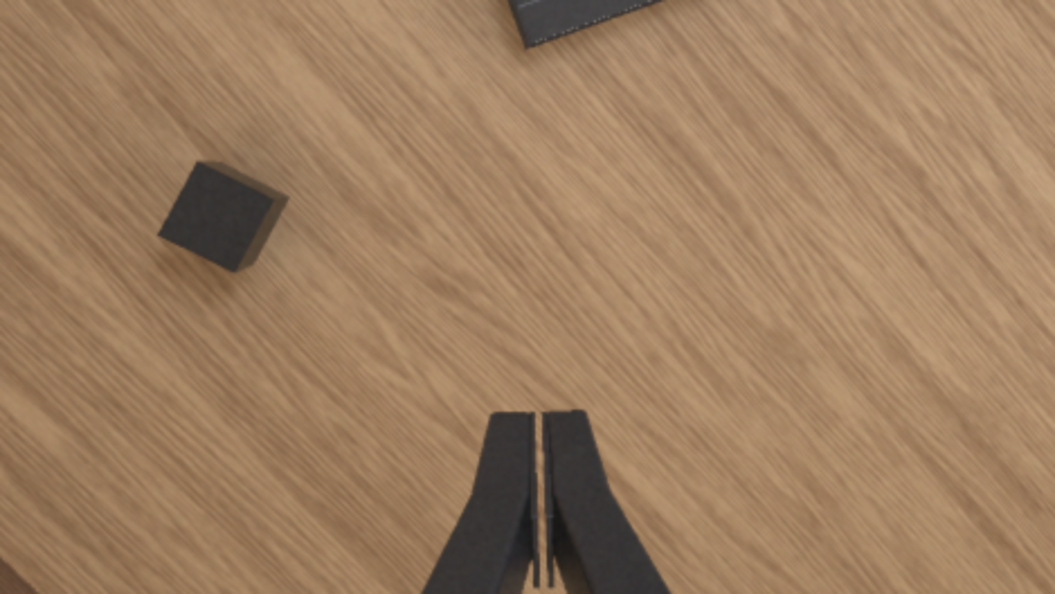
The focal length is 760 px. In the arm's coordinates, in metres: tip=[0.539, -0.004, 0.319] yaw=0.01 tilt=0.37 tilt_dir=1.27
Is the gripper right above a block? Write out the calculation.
Block: at (223, 214)
Spot straight below the gripper: (471, 256)
Offset right in the picture ≈ -0.117 m
Offset up in the picture ≈ 0.029 m
Picture right, in the arm's axes = (cos(yaw), sin(yaw)) = (cos(0.01), sin(0.01)) = (1.000, 0.010)
Picture up, in the arm's axes = (-sin(yaw), cos(yaw)) = (-0.010, 1.000)
Move = offset right × picture right + offset up × picture up = -0.117 × (1.000, 0.010) + 0.029 × (-0.010, 1.000) = (-0.117, 0.028) m
New position = tip + move = (0.539, -0.004) + (-0.117, 0.028) = (0.422, 0.024) m
Length of the move = √((-0.117)² + 0.028²) = 0.120 m
Lined up (within 0.02 m)? 0.120 ≥ 0.02, so no
